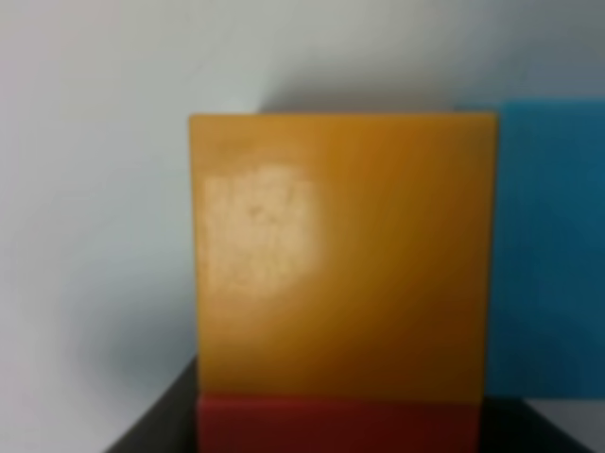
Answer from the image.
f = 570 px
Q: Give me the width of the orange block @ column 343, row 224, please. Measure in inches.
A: 1.6 in
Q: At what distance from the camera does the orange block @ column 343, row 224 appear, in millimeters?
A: 78 mm
